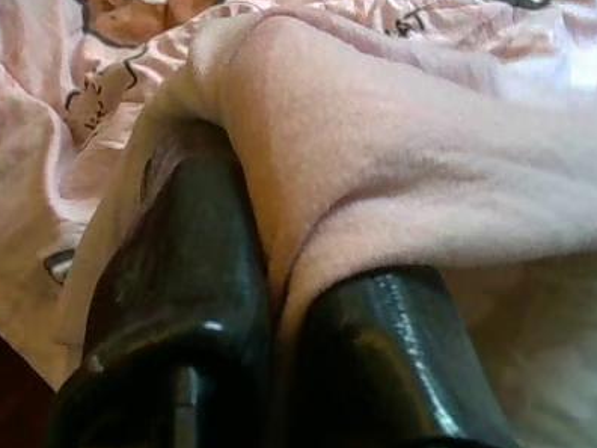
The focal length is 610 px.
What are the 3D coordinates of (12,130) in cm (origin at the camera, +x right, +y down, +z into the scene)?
(-23.9, -7.8, 47.3)

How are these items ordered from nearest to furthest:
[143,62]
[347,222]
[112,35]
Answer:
[347,222], [143,62], [112,35]

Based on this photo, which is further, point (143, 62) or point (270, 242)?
point (143, 62)

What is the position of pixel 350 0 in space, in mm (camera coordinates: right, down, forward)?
(45, -200, 533)

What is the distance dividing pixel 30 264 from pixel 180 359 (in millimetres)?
429

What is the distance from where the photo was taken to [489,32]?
52.2 cm

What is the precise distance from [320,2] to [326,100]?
1.671ft

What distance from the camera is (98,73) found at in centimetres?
49.2

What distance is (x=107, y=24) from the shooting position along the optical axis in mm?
577

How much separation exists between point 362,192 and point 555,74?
49.7 cm

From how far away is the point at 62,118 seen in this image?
1.638ft

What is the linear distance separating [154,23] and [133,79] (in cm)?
14.6

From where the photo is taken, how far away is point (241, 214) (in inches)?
2.37

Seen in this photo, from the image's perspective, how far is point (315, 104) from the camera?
65 millimetres

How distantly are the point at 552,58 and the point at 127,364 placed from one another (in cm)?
52.2

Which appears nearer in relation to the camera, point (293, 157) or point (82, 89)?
point (293, 157)

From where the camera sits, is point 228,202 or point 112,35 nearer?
point 228,202

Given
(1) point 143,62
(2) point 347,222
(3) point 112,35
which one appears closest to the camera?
(2) point 347,222

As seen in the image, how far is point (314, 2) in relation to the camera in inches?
21.68

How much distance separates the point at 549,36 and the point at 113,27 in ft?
1.33

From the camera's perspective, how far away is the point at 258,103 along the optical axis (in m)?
0.07

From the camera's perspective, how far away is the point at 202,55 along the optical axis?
0.08 m

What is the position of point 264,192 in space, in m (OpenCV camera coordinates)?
(-0.004, -0.003, 0.061)
